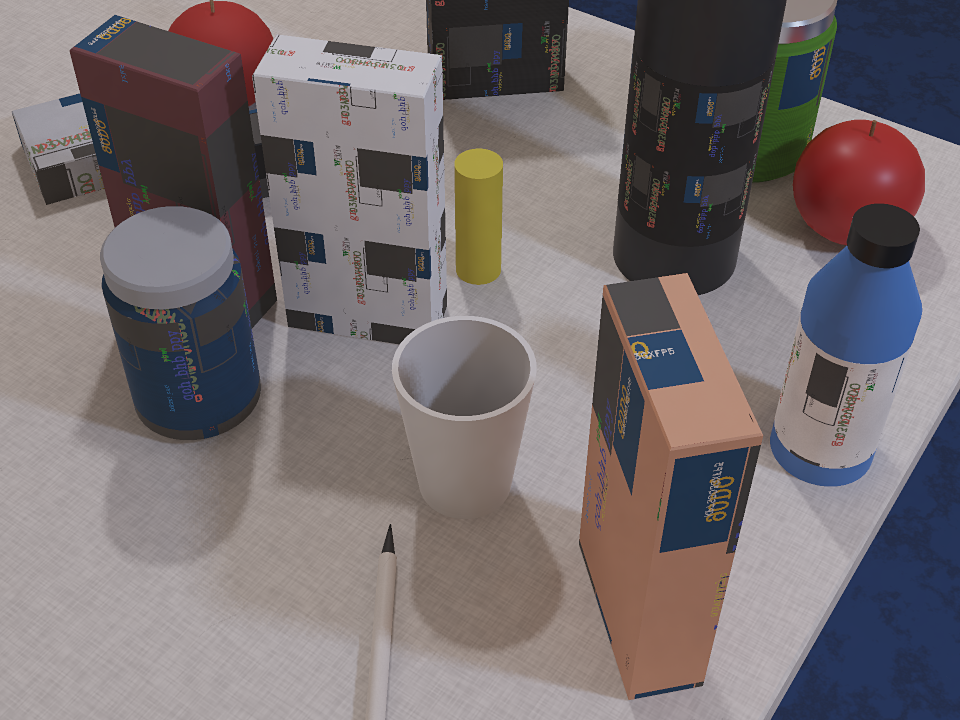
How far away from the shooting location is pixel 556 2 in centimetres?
88.9

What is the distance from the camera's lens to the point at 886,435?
2.373ft

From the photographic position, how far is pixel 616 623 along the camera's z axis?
2.012ft

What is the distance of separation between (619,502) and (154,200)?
31.5cm

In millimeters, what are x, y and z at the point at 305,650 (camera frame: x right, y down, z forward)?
(-82, 137, 630)

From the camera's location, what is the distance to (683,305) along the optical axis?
534 millimetres

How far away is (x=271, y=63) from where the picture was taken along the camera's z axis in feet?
2.162

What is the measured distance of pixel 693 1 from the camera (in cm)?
66.2

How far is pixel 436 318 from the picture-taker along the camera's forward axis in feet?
2.504

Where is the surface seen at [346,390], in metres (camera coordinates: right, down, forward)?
(-0.074, 0.017, 0.745)

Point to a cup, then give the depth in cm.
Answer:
(464, 385), 68.5 cm

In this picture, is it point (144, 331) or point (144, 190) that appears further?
point (144, 190)

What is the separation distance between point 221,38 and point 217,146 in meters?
0.221

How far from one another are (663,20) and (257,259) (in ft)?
0.852

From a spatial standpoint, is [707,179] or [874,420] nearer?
[874,420]

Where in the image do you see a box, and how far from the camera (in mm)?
[176, 136], 677 mm

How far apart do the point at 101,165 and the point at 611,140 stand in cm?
34.7

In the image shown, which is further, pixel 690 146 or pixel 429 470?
pixel 690 146

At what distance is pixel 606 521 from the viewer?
1.976ft
